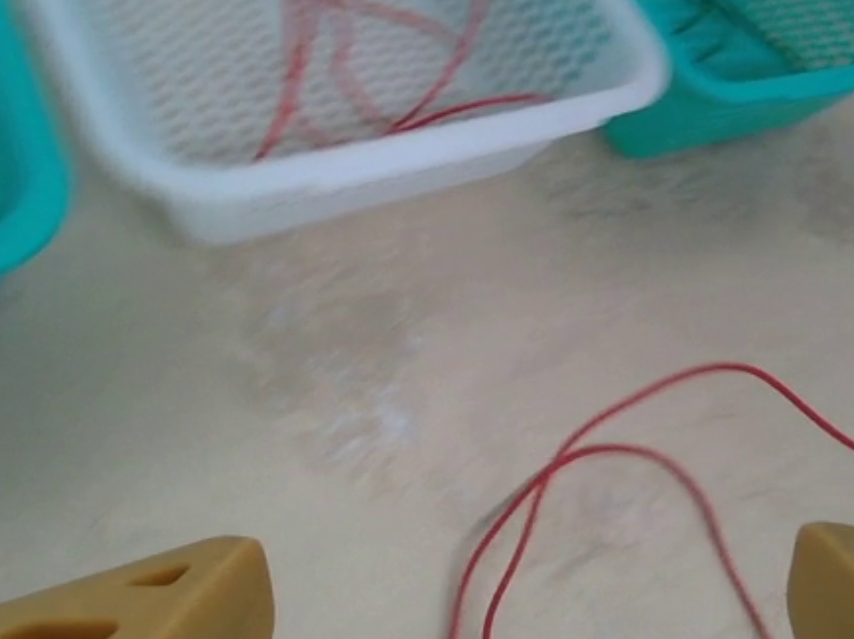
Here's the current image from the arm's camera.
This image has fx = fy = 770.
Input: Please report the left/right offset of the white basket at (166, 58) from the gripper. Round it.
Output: Probably 18 cm left.
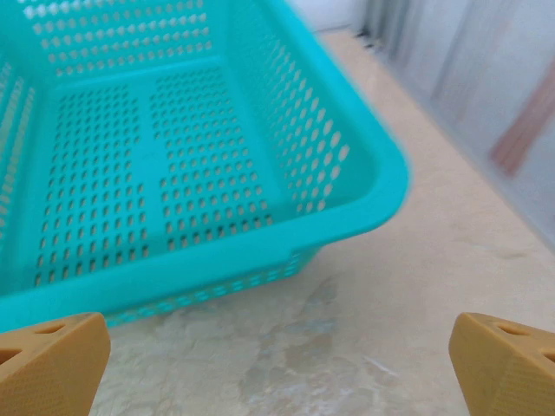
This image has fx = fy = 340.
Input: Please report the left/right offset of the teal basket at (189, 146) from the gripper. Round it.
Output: Probably 8 cm left.
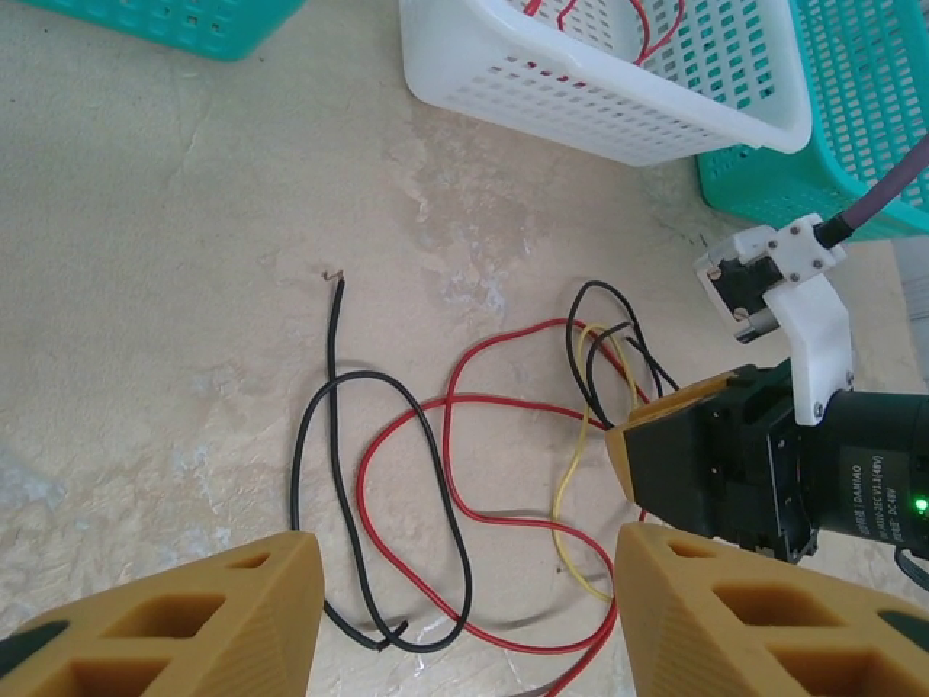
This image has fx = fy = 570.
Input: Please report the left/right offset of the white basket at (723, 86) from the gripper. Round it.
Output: Probably 17 cm right.
